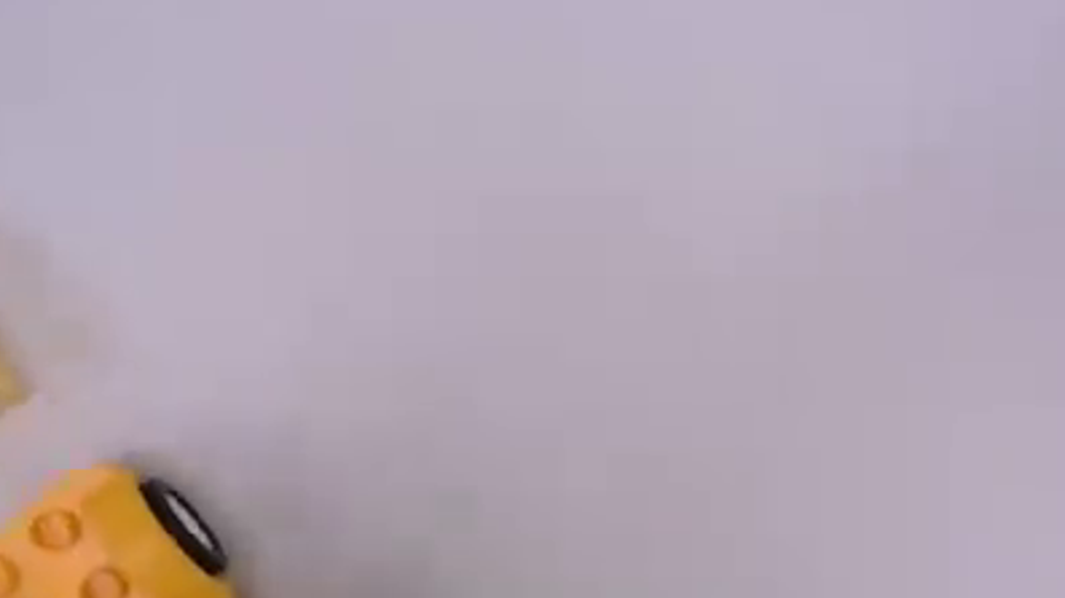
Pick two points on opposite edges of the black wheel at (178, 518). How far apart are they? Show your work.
True size ~ 2.5 cm
Opposite edges: (147, 481), (223, 571)
Size in the image = sqrt((223 - 147)**2 + (571 - 481)**2) = 118 px
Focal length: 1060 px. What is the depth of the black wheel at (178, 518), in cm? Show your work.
Distance from the camera = focal length * true size / size in the image = 1060 * 2.5 / 118 = 22.5 cm
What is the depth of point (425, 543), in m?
0.249
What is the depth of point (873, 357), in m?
0.267
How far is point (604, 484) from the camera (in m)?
0.255
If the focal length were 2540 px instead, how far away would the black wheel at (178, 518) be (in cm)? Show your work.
Distance from the camera = focal length * true size / size in the image = 2540 * 2.5 / 118 = 53.8 cm
